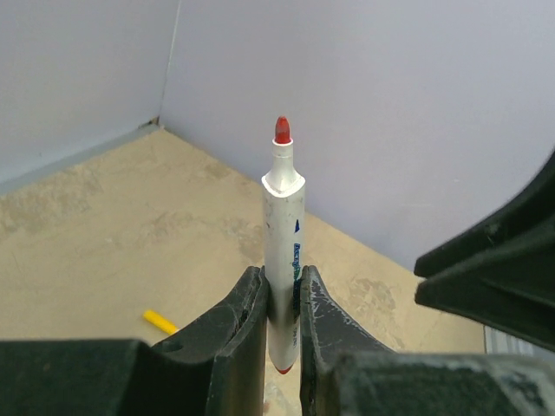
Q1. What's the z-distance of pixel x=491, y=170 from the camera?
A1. 57.5 centimetres

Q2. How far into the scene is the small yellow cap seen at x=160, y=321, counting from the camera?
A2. 43.0 centimetres

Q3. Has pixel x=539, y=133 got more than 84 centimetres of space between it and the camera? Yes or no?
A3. no

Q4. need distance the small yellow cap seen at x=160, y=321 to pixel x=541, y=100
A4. 58.9 centimetres

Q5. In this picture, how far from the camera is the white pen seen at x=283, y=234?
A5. 11.2 centimetres

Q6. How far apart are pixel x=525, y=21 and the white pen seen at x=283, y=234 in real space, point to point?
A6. 56.0 centimetres

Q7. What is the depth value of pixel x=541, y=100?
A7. 50.7 centimetres

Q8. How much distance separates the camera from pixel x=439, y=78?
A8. 55.1 centimetres

